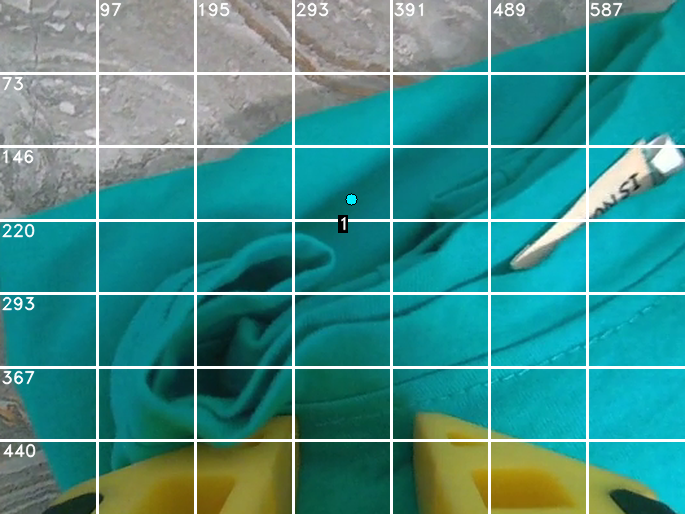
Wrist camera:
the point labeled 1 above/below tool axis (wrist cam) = Up by 36 mm
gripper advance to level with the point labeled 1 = 29 mm
